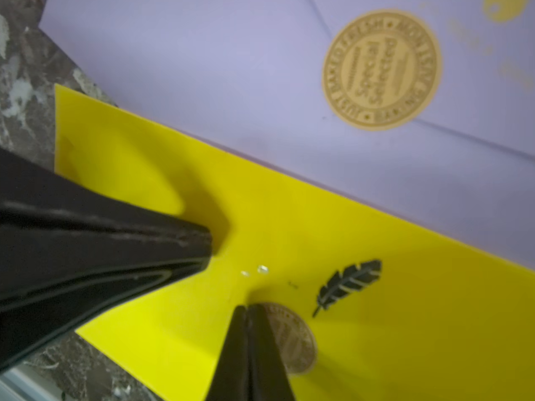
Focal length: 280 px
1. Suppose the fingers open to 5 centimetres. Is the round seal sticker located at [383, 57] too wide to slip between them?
no
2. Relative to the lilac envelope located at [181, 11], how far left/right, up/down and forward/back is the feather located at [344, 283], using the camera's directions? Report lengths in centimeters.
right by 4.8 centimetres; down by 7.5 centimetres; back by 0.7 centimetres
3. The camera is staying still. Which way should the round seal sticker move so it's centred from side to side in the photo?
left
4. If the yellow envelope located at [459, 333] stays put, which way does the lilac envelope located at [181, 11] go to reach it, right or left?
right
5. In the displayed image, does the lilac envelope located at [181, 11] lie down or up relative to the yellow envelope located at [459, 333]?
up
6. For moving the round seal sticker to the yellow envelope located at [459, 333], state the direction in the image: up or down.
down
